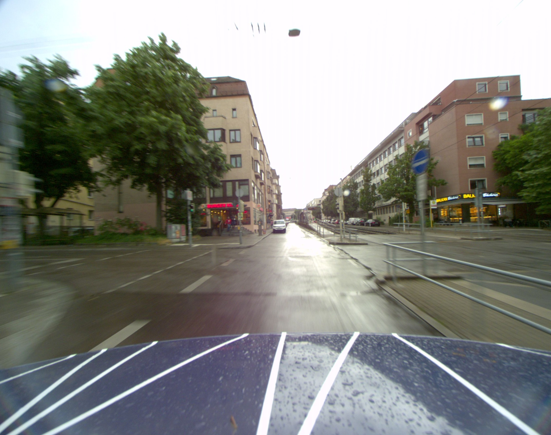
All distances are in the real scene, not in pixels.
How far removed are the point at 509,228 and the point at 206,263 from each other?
94.1 ft

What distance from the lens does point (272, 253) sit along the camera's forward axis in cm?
1142

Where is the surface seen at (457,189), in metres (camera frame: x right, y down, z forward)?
(23.65, -3.56, 27.07)

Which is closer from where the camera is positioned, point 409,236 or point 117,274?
point 117,274

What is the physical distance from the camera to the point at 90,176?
58.8 feet

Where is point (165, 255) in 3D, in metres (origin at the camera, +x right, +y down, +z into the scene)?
(-5.79, 1.99, 11.53)

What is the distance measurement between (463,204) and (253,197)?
26930 mm

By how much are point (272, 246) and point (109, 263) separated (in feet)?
27.7

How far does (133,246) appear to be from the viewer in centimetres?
1519

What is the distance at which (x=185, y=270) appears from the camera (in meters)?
7.73

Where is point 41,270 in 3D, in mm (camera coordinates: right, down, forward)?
(-8877, 2051, 8543)

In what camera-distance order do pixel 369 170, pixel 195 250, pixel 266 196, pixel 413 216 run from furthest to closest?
1. pixel 369 170
2. pixel 266 196
3. pixel 413 216
4. pixel 195 250

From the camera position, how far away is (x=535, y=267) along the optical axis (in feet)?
20.3

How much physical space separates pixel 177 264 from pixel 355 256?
761 cm

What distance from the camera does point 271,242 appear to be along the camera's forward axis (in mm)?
17058

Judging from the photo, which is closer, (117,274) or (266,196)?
(117,274)

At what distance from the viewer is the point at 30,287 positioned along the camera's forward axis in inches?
244

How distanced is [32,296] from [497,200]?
3805 centimetres

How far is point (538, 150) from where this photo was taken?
21.0 metres

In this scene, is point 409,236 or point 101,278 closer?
point 101,278

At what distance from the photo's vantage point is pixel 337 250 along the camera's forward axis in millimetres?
11475

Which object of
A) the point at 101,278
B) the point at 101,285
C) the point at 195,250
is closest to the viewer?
the point at 101,285

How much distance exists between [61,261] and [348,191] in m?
60.0
